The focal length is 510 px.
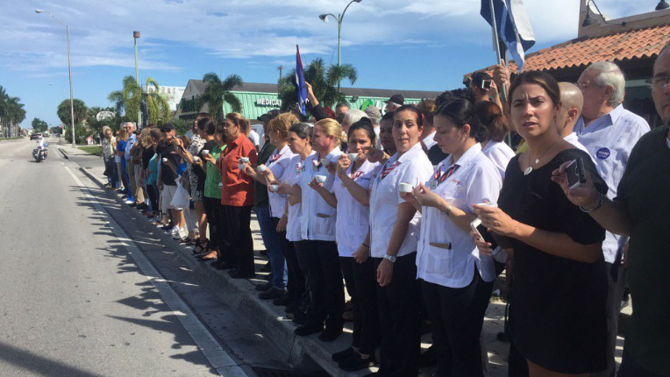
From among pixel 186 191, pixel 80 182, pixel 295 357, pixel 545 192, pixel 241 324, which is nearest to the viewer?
pixel 545 192

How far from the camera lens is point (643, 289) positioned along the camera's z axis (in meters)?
1.72

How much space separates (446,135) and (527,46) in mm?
2338

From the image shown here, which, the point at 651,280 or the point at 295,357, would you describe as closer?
the point at 651,280

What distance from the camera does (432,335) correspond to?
9.91ft

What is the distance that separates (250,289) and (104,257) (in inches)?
129

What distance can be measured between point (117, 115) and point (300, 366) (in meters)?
40.3

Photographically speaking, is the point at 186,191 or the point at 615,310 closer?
the point at 615,310

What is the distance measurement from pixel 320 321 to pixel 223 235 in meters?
2.68

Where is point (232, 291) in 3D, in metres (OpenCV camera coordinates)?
(-1.24, 1.25, 6.13)

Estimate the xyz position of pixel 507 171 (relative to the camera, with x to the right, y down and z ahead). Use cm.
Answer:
(83, -8, 242)

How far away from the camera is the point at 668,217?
1.63m

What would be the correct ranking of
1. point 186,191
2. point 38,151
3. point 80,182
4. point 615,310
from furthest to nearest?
point 38,151
point 80,182
point 186,191
point 615,310

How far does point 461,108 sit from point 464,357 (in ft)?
4.52

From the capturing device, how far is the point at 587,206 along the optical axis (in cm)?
180

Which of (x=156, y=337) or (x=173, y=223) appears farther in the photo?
(x=173, y=223)

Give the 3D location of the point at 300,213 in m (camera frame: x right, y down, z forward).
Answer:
(-0.31, 0.22, 4.57)

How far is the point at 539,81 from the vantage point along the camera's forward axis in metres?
2.25

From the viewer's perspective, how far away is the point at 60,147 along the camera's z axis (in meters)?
55.4

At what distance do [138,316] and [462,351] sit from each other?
12.5ft

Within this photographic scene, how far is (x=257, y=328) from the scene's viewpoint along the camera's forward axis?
5.25 m

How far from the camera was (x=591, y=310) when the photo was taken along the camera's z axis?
208 cm

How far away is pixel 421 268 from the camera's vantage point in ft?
9.43
